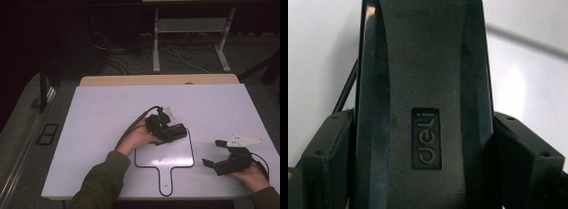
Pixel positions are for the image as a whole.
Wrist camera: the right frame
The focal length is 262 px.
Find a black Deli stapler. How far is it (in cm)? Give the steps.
Position in the image: (424, 126)
Edges: (356, 121), (492, 121)
Apparent span = 492 - 356 = 136 px
True span ≈ 4.4 cm
Distance from the camera = focal length * true span / apparent span = 262 * 4.4 / 136 = 8.5 cm
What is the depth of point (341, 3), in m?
0.15
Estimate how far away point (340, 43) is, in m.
0.14
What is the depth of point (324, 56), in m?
0.14
